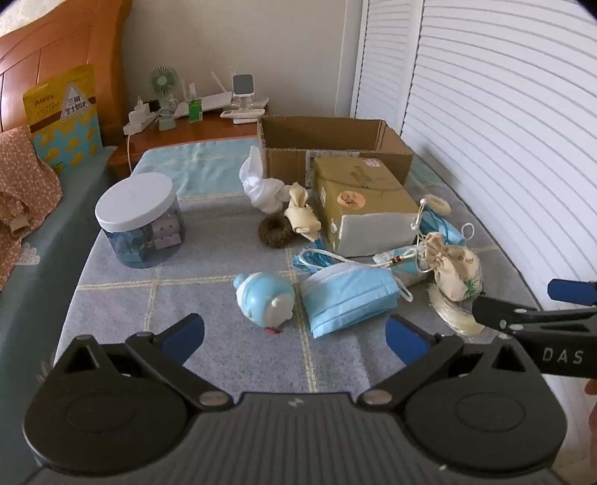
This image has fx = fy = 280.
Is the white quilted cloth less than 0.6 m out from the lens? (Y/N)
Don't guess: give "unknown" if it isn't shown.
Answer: unknown
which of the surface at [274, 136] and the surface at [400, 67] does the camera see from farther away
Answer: surface at [400, 67]
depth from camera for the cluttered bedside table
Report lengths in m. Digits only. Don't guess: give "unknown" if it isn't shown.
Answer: 0.746
